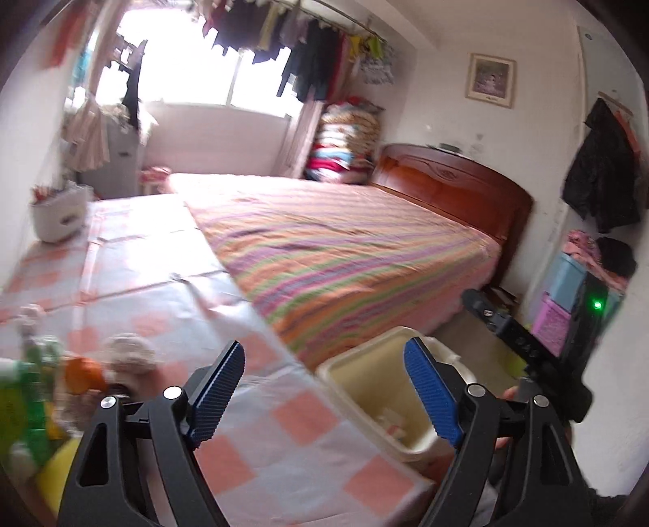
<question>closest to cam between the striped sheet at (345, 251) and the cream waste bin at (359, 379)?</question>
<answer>cream waste bin</answer>
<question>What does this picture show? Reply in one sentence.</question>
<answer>It shows a bedroom with a striped bed, a table under a checked cloth, and black gripper jaws with blue pads in the foreground.</answer>
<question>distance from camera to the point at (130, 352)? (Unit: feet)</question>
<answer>0.6</answer>
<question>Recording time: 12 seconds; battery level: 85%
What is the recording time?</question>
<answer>The recording time is 12 seconds.</answer>
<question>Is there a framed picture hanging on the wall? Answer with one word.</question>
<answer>Yes</answer>
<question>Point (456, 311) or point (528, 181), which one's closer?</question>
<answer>point (456, 311)</answer>
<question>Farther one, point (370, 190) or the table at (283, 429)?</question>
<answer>point (370, 190)</answer>
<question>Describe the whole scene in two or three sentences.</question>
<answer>A bed with a dark wooden headboard and a colorful striped cover stands in a bright room, with clothes hanging from a rod near the window. In front of it are a table with a checked cloth and a cream bin. Black gripper jaws reach in from the bottom of the view, and a dark jacket hangs on the right.</answer>
